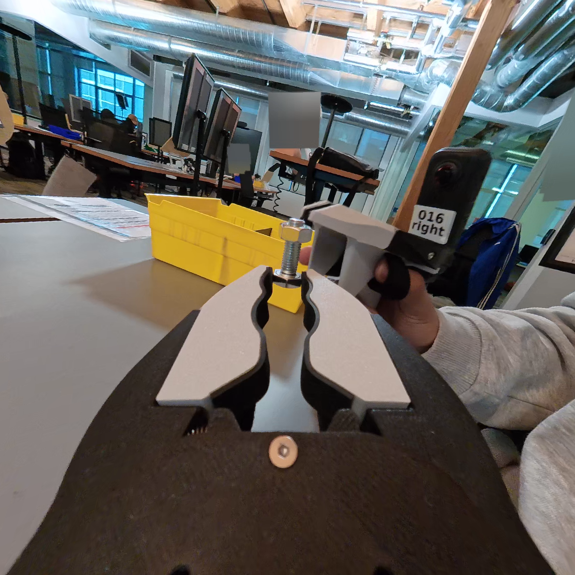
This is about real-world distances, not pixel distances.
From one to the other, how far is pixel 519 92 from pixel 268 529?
4361mm

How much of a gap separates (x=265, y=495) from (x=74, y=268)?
398 mm

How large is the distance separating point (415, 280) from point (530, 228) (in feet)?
16.729

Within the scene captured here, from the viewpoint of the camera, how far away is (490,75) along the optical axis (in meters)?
2.835

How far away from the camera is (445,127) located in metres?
2.250

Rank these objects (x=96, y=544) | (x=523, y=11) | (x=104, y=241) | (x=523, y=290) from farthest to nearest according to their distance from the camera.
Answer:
(x=523, y=290)
(x=523, y=11)
(x=104, y=241)
(x=96, y=544)

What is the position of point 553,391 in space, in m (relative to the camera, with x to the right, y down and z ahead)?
(0.240, 0.094, 0.218)

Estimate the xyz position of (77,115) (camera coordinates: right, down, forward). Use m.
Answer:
(-2.861, -2.347, 3.290)

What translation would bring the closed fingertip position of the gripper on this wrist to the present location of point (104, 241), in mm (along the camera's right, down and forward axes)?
(-323, -73, 283)

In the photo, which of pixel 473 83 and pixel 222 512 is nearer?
pixel 222 512

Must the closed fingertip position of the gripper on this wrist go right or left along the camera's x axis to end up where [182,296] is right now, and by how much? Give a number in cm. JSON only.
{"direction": "left", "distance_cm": 14.3}

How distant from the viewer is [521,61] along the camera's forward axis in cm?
218.0

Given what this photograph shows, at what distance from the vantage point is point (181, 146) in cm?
100.8

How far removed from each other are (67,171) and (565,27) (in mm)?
4221

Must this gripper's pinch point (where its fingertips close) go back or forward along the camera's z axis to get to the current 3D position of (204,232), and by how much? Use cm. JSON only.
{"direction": "forward", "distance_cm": 21.4}

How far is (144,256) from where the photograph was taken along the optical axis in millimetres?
415

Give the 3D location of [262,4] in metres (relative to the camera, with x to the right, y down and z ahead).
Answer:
(-0.409, -4.686, 3.992)

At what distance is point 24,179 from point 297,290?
16.567ft

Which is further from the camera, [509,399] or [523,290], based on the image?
[523,290]

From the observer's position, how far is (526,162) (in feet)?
13.707

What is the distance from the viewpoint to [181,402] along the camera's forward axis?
63 mm

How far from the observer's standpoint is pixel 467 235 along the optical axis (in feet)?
6.513

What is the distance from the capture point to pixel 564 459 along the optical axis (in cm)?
17.5

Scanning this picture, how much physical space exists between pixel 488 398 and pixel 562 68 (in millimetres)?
3826

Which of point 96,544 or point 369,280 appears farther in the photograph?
point 369,280

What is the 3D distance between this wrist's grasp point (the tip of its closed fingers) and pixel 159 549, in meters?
0.119

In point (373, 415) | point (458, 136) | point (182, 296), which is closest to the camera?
point (373, 415)
